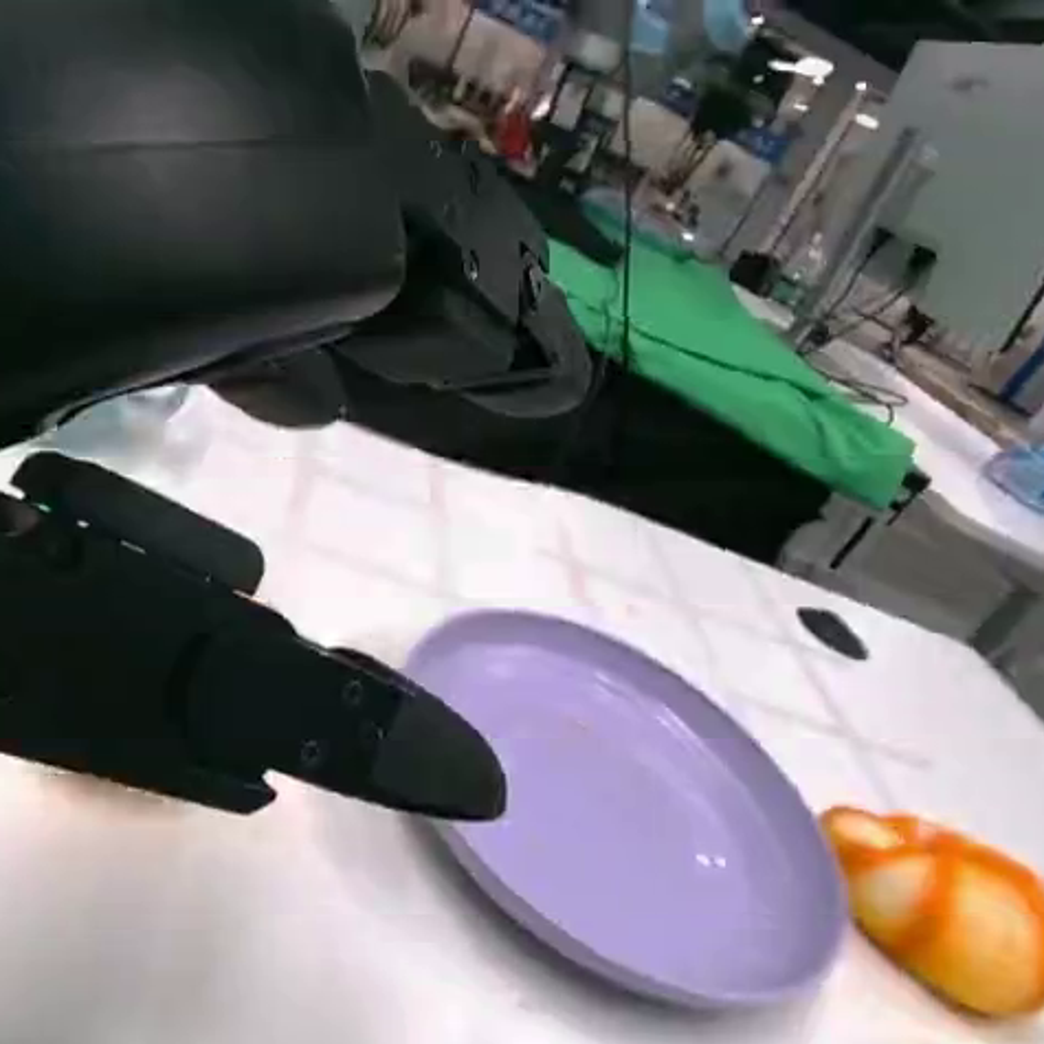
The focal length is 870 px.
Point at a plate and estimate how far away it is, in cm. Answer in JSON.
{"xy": [651, 847], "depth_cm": 35.7}
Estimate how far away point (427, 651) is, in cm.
37.2
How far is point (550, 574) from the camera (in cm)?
53.7
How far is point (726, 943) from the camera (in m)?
0.324
